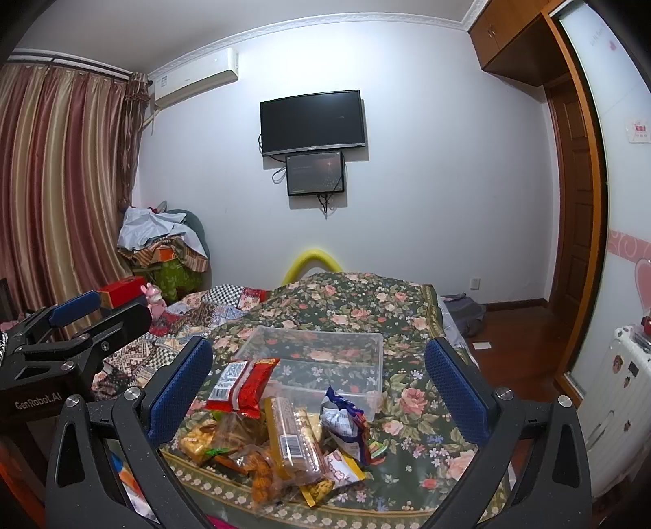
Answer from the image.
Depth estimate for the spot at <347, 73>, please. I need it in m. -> 1.421 m
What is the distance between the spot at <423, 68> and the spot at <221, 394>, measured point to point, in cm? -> 217.2 cm
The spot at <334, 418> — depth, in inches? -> 10.8 in
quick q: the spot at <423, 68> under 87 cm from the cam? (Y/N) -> N
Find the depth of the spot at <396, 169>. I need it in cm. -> 159.3 cm
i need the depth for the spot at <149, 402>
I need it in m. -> 0.061 m
